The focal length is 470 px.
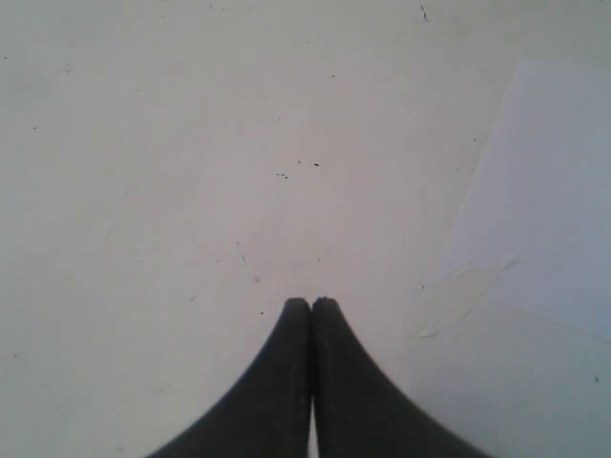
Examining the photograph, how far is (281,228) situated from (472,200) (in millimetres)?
117

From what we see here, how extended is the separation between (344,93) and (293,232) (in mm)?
137

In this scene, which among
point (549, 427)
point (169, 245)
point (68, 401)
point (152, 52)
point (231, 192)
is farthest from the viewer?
point (152, 52)

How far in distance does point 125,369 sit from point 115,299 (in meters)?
0.044

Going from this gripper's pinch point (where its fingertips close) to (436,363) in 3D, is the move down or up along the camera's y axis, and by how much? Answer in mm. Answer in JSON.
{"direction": "down", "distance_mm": 41}

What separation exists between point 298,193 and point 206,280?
0.266 feet

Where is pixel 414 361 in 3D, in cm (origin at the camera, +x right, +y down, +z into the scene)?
(5.3, 7.3, 22.5)

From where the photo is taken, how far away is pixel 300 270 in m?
0.266

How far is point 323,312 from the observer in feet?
0.347

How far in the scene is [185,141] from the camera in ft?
1.156

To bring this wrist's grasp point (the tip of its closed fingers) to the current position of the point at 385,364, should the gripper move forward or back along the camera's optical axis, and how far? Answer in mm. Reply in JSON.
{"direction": "forward", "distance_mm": 105}

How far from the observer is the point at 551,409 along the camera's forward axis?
205 millimetres

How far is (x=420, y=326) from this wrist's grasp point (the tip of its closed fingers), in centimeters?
13.2

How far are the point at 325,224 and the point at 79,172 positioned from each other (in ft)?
0.615

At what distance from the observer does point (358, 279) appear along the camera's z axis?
0.258 metres

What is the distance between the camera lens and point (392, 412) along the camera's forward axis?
0.229 feet

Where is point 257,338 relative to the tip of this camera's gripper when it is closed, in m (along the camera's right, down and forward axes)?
(-0.025, 0.035, 0.122)

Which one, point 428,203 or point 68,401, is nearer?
point 68,401

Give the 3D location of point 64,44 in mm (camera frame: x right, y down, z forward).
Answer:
(-237, -163, 471)

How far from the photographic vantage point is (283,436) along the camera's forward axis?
0.206ft

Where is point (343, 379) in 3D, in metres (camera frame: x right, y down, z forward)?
(0.007, 0.029, 0.079)

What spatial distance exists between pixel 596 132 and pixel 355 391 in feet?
1.009

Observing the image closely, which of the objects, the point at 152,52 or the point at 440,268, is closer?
the point at 440,268

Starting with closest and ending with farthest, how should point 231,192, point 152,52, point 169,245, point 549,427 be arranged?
1. point 549,427
2. point 169,245
3. point 231,192
4. point 152,52

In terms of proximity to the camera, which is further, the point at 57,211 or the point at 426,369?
the point at 57,211

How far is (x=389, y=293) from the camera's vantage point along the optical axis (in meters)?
0.250

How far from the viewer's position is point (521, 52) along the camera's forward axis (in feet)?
1.233
